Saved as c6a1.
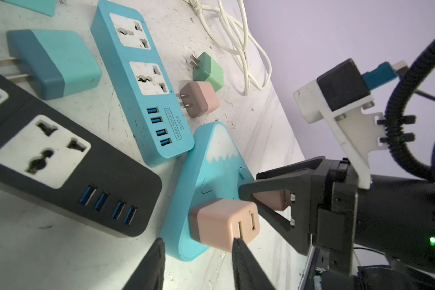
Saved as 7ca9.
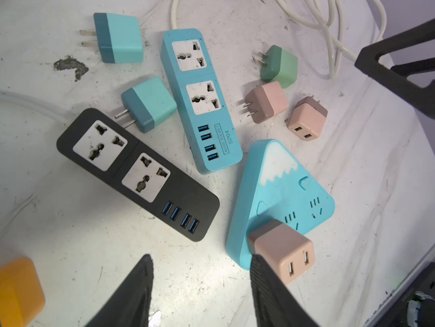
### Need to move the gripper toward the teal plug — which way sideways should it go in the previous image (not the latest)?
left

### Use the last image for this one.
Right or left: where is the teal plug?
left

